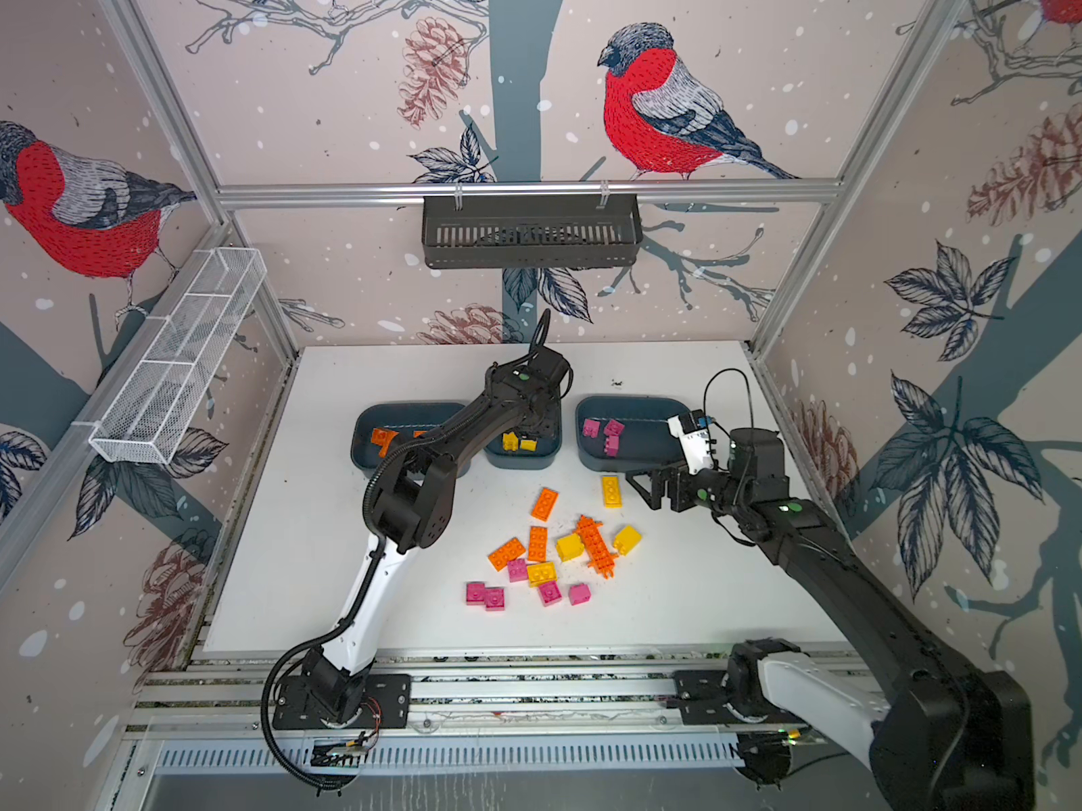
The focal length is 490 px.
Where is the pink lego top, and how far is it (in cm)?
(614, 429), 106.1 cm
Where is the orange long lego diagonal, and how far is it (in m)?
(512, 549), 0.899 m
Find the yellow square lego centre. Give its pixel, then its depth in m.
(569, 548), 0.885 m
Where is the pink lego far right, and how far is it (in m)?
(579, 593), 0.844 m
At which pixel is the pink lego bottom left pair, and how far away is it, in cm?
(495, 599), 84.3 cm
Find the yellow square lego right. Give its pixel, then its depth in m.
(625, 540), 0.897 m
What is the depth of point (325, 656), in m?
0.65
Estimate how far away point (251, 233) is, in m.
1.05
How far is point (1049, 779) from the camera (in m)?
0.62
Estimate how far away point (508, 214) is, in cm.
95.5
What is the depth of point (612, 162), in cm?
95.2
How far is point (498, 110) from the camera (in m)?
0.89
